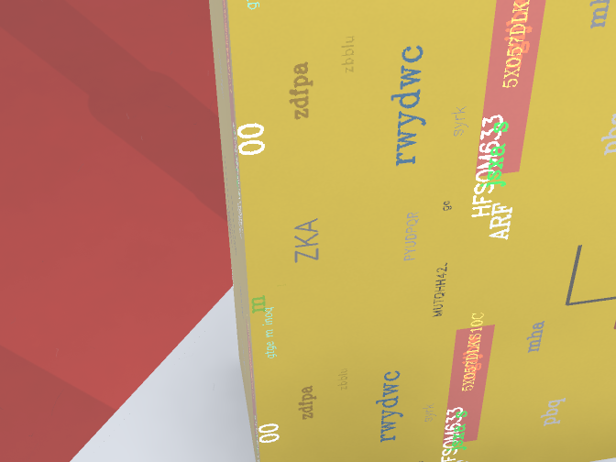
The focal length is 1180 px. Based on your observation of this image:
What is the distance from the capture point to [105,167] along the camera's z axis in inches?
44.93

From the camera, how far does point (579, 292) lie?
29.7cm

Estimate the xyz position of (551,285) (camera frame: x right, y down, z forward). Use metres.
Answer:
(0.061, 0.014, 0.293)

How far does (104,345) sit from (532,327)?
0.723 metres

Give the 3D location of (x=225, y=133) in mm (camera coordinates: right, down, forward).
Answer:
(-20, -24, 286)

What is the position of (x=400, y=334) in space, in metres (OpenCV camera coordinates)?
(0.023, 0.026, 0.296)

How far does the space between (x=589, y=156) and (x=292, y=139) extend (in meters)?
0.069

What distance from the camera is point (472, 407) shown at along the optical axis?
12.78 inches

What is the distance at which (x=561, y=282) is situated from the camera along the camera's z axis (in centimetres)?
29.3

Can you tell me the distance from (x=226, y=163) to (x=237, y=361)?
0.338 ft

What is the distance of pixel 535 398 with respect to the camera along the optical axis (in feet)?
1.071

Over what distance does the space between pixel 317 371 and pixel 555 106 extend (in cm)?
9.5

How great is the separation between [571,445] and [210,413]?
111mm

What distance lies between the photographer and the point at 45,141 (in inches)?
46.00

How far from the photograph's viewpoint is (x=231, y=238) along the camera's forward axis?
0.330 metres

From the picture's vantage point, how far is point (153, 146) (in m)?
1.162

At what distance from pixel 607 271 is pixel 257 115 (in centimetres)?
10.6

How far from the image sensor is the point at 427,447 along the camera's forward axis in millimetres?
335
